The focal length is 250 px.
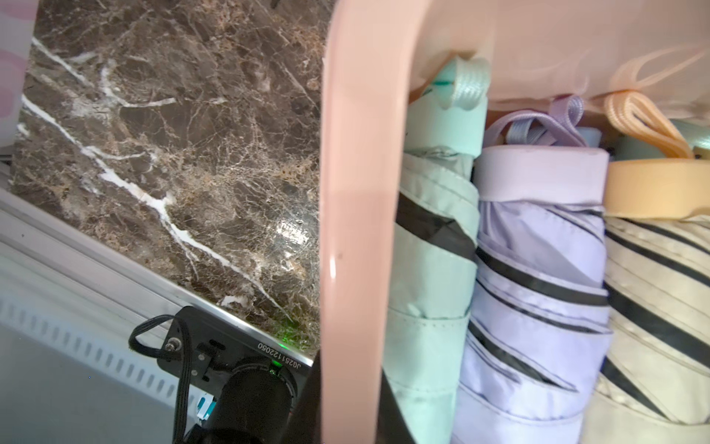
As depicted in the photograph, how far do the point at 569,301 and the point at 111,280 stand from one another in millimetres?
333

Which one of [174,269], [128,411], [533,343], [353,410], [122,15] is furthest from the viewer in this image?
[128,411]

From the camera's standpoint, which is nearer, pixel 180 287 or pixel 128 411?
pixel 180 287

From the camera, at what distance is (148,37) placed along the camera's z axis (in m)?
0.18

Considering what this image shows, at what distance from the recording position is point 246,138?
19.2 centimetres

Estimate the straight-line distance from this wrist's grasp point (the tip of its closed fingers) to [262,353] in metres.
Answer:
0.17

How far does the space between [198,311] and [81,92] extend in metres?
0.19

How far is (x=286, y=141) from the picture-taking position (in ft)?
0.63

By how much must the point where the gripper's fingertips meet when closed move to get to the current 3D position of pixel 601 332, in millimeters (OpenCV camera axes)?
(101, -9, 3)

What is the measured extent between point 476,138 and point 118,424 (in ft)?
1.40

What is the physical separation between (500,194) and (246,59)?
18.4cm

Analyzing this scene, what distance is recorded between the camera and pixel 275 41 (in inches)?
6.88

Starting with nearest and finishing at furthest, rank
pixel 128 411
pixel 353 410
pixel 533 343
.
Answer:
pixel 353 410 < pixel 533 343 < pixel 128 411

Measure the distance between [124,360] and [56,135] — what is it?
0.668 feet

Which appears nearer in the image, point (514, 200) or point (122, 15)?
point (514, 200)

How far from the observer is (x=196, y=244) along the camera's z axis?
0.22 m

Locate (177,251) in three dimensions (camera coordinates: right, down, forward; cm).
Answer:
(-14.9, 2.5, 21.9)

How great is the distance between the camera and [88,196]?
20.9cm

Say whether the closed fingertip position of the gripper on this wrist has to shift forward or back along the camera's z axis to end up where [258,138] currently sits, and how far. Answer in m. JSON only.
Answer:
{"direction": "forward", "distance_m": 0.097}

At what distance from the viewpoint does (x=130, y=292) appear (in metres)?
0.23

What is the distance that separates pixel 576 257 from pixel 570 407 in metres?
0.06

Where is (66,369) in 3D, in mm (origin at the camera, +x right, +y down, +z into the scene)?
(-292, 144, 257)

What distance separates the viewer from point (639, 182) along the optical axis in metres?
0.10

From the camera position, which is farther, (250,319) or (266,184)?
(250,319)

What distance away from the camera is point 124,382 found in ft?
0.85

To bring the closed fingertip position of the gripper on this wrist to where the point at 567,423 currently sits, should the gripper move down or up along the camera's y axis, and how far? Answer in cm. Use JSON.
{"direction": "down", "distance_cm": 2.8}

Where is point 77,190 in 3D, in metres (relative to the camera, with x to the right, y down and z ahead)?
(-0.227, -0.024, 0.209)
